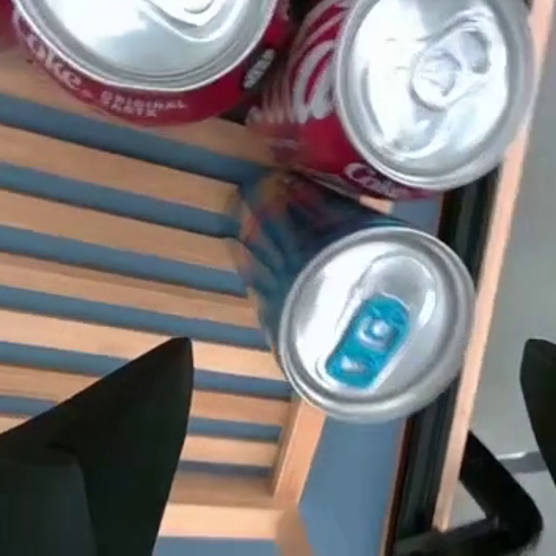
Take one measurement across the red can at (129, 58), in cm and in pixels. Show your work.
Physical size ≈ 5.3 cm
Opposite edges: (33, 58), (275, 58)
Apparent size = 275 - 33 = 242 px
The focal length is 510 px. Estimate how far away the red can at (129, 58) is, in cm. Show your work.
Depth = focal length · physical size / apparent size = 510 · 5.3 / 242 = 11.2 cm
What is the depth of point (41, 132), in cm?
21.0
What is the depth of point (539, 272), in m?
1.232
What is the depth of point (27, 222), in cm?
21.8
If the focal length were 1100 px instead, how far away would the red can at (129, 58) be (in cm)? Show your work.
Depth = focal length · physical size / apparent size = 1100 · 5.3 / 242 = 24.1 cm
